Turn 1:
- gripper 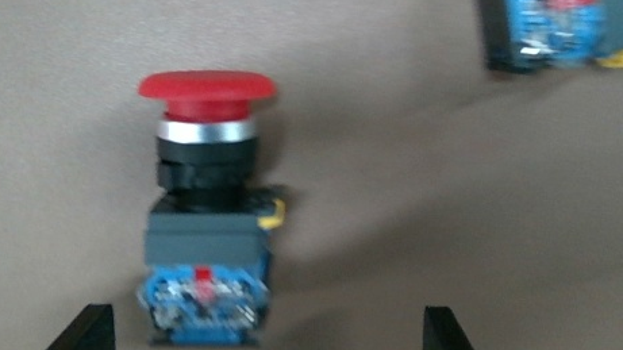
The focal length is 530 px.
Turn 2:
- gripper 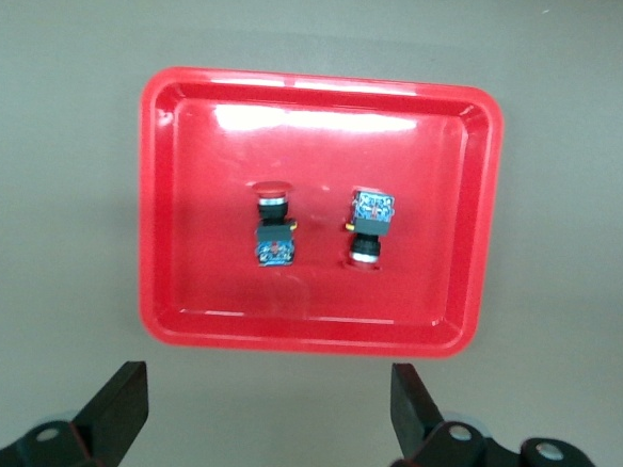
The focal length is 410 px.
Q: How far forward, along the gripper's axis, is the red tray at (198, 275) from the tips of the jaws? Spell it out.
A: Twenty-five centimetres.
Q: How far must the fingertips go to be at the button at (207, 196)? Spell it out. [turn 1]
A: Five centimetres.
